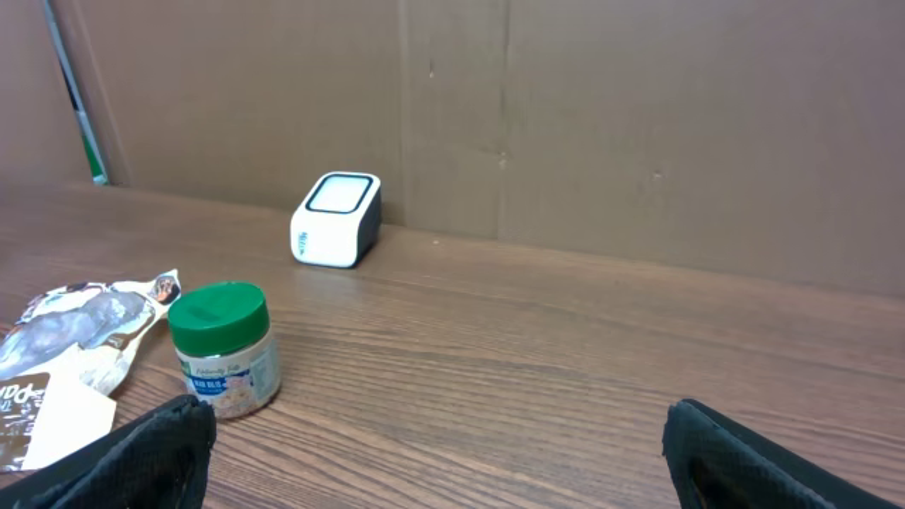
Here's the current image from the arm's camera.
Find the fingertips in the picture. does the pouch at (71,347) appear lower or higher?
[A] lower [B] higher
B
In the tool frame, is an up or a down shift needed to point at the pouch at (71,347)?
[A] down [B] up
A
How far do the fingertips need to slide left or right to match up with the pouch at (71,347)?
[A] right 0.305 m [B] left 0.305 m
B
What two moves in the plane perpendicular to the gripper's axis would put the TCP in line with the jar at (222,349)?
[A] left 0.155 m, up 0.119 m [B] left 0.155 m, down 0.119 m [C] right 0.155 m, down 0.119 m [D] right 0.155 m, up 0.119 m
B
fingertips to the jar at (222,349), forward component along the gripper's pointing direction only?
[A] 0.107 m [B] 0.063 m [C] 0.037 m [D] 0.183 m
D
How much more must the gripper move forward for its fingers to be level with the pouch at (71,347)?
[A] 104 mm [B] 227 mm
B
